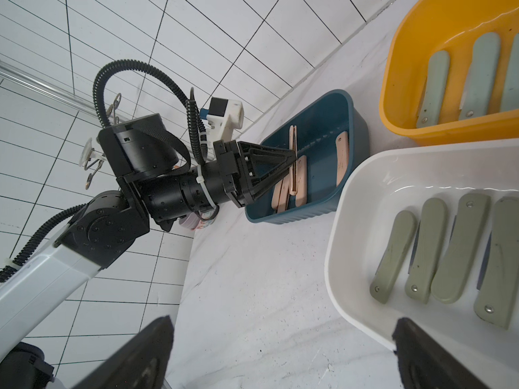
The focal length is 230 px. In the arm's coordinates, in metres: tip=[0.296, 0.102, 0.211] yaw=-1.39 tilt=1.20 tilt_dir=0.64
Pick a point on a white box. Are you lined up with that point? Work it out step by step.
White box: pixel (422, 167)
Going straight down, the gripper lands at: (442, 338)
Offset right in the picture ≈ 0.038 m (measured parallel to the ground, though from here the point appears left of the landing spot)
Offset up in the picture ≈ 0.139 m
Picture right, in the arm's axes = (cos(yaw), sin(yaw)) = (cos(-1.39), sin(-1.39)) = (0.180, -0.984)
Picture up, in the arm's axes = (-sin(yaw), cos(yaw)) = (0.984, 0.180)
Move = offset right · picture right + offset up · picture up = 0.038 · (0.180, -0.984) + 0.139 · (0.984, 0.180) = (0.144, -0.012) m
Goal = tip + move = (0.296, 0.102) + (0.144, -0.012) = (0.440, 0.090) m
Distance to move = √(0.144² + (-0.012)²) = 0.144 m
Lined up (within 0.02 m)? 0.144 ≥ 0.02, so no
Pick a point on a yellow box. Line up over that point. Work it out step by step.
Yellow box: pixel (491, 118)
Going straight down, the gripper lands at: (442, 338)
Offset right in the picture ≈ 0.096 m
Offset up in the picture ≈ 0.134 m
Picture right, in the arm's axes = (cos(yaw), sin(yaw)) = (cos(-1.39), sin(-1.39)) = (0.180, -0.984)
Picture up, in the arm's axes = (-sin(yaw), cos(yaw)) = (0.984, 0.180)
Move = offset right · picture right + offset up · picture up = 0.096 · (0.180, -0.984) + 0.134 · (0.984, 0.180) = (0.149, -0.070) m
Goal = tip + move = (0.296, 0.102) + (0.149, -0.070) = (0.445, 0.032) m
Distance to move = √(0.149² + (-0.070)²) = 0.165 m
Lined up before moving (within 0.02 m)? 0.165 ≥ 0.02, so no
